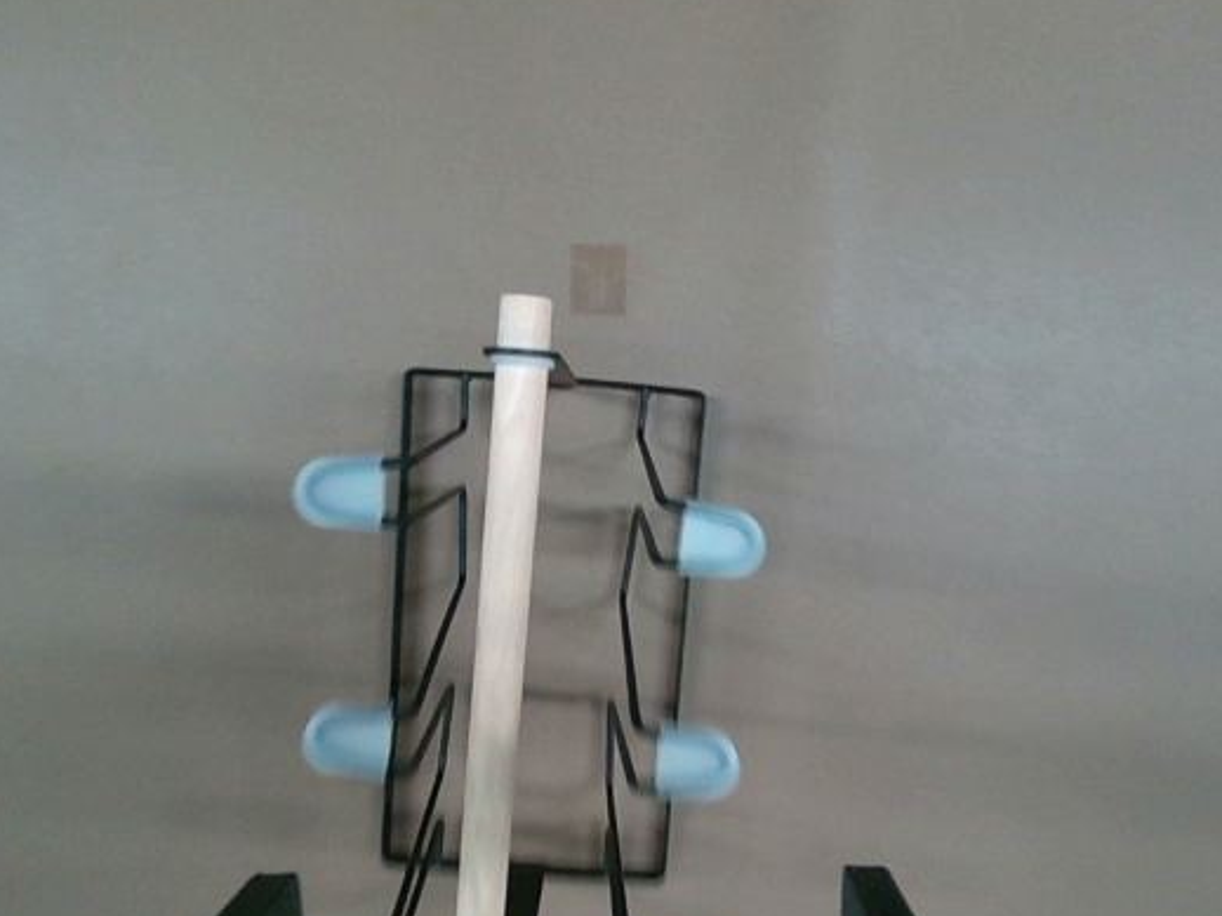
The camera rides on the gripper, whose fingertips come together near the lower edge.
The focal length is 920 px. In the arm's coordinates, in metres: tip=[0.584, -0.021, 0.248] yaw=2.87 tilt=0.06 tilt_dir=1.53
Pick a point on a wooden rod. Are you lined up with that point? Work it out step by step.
Wooden rod: pixel (514, 474)
Where the gripper would land: (604, 600)
Offset right in the picture ≈ -0.018 m
Offset up in the picture ≈ 0.070 m
Picture right, in the arm's axes = (cos(yaw), sin(yaw)) = (cos(2.87), sin(2.87)) = (-0.963, 0.268)
Picture up, in the arm's axes = (-sin(yaw), cos(yaw)) = (-0.268, -0.963)
Move = offset right · picture right + offset up · picture up = -0.018 · (-0.963, 0.268) + 0.070 · (-0.268, -0.963) = (-0.001, -0.072) m
Target = tip + move = (0.584, -0.021) + (-0.001, -0.072) = (0.583, -0.093) m
Distance to move = √((-0.001)² + (-0.072)²) = 0.072 m
Lined up (within 0.02 m)? 0.072 ≥ 0.02, so no
